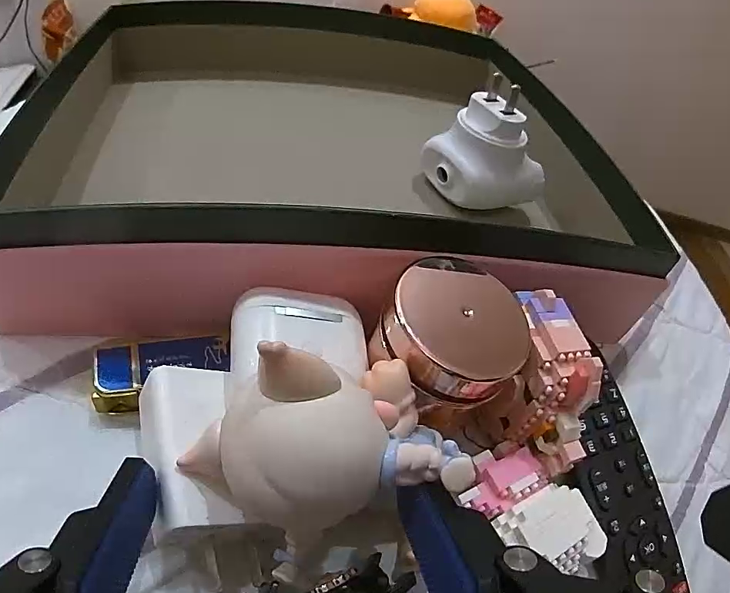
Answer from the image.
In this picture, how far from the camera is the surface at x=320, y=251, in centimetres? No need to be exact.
15 cm or so.
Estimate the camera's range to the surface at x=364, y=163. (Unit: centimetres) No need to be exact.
The surface at x=364, y=163 sits about 26 cm away.
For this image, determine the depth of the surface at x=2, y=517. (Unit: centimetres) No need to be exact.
The surface at x=2, y=517 sits about 10 cm away.
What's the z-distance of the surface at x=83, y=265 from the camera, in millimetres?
Close to 130 mm.
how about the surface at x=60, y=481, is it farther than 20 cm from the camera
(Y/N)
N
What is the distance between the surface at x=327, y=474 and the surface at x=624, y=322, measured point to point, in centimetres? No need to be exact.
Roughly 18 cm in a straight line.
